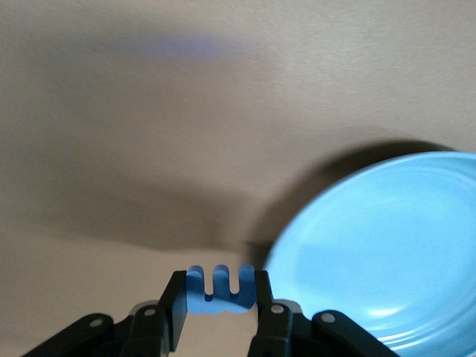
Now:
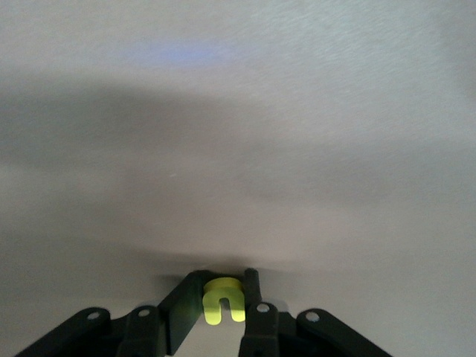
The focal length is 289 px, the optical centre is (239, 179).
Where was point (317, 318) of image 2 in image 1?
on the gripper
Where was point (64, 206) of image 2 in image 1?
out of view
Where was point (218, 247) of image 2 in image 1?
out of view
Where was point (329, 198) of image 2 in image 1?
out of view
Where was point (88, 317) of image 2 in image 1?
on the gripper
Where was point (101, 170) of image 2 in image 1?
[30, 346]
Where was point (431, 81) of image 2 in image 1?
[216, 323]
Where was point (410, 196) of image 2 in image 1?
out of view
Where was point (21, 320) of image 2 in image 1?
out of view
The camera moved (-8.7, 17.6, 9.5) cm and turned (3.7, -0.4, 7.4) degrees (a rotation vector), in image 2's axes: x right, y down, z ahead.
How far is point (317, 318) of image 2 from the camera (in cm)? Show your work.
Match in image 1: it moves with the camera, so can't triangulate
Depth by eye ≈ 10.6 cm
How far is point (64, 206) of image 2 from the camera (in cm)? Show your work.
Match in image 1: out of view, so can't triangulate
Depth by eye ≈ 13.3 cm
